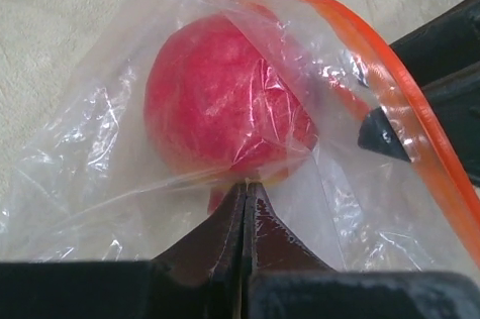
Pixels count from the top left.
Input: Please check if the red fruit near (224,119)'s width goes beyond 96 mm.
Output: no
Input: how far away is the bag near (226,76) from the camera in this shot
I need it in millimeters. Use a full sentence.
Output: The camera sees the bag near (226,76) at a depth of 140 mm.
